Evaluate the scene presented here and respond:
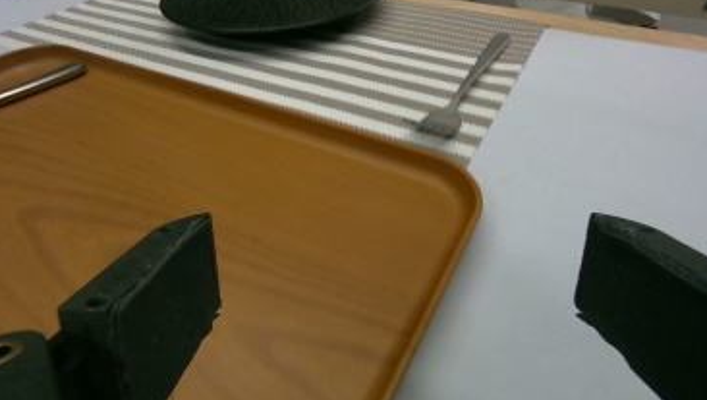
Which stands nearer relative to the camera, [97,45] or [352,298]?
[352,298]

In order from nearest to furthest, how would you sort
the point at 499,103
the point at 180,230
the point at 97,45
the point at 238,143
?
1. the point at 180,230
2. the point at 238,143
3. the point at 499,103
4. the point at 97,45

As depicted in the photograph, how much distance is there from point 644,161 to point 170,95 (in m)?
0.298

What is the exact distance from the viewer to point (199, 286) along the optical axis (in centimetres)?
8.3

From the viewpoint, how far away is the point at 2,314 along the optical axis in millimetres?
167

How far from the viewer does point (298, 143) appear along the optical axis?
0.246 metres

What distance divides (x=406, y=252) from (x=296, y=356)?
65 mm

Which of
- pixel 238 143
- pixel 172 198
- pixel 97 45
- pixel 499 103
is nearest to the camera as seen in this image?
pixel 172 198

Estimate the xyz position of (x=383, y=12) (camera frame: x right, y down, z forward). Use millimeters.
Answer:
(29, -179, 401)

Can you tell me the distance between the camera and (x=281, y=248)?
7.43 inches

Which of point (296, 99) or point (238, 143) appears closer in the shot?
point (238, 143)

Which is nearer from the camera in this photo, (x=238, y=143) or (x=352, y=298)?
(x=352, y=298)

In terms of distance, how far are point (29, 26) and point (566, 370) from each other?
1.705 feet

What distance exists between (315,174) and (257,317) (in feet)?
0.287

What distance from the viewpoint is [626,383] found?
143 millimetres

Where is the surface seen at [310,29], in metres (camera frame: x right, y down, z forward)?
(-0.039, -0.152, 0.375)

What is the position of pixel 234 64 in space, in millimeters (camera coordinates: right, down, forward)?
(-93, -106, 329)

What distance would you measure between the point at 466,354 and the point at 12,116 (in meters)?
0.315

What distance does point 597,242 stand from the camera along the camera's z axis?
0.089m

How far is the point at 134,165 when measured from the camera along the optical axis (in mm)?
236

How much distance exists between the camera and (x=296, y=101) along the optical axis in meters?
0.287

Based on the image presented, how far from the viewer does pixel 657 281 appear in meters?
0.074

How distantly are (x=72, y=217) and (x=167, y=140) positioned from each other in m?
0.070
